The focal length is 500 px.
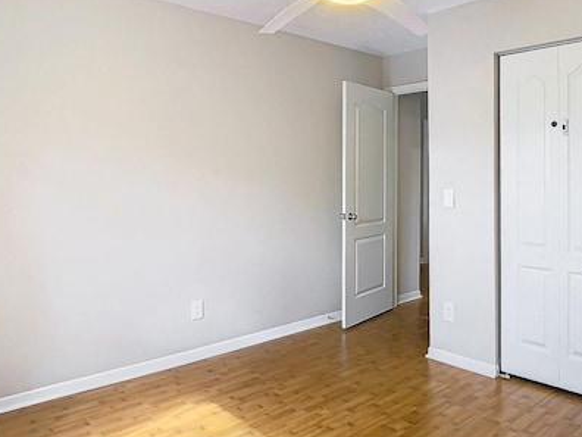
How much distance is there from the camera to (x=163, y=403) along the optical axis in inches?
123

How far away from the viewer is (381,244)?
4.73 meters

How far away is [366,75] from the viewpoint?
15.8 feet

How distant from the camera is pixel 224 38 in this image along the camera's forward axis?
3817mm

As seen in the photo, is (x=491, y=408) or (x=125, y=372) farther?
(x=125, y=372)

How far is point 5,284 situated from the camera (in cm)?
307

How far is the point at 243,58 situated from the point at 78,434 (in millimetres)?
2703

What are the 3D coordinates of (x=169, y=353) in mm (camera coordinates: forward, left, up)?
(3703, 822, -937)

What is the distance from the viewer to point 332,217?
4.66 meters

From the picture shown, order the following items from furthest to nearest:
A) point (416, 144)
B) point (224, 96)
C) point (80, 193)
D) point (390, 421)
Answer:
point (416, 144)
point (224, 96)
point (80, 193)
point (390, 421)

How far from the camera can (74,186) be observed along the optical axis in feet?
10.7

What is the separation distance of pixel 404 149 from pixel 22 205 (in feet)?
12.0

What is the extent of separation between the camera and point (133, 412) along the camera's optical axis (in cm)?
304

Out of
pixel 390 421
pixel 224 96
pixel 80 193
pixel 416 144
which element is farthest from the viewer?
pixel 416 144

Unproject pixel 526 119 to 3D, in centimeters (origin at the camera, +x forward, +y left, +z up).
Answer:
(300, -150, 62)

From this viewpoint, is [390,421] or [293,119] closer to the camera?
[390,421]

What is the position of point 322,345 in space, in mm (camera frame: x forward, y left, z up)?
(4036, -267, -998)

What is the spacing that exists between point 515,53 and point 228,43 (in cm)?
209

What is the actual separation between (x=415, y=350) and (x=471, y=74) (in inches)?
81.7

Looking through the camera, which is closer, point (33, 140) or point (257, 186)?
point (33, 140)

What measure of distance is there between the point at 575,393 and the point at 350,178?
2327 mm

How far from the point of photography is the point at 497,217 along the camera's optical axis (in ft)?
10.5

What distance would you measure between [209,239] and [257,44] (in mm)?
1575
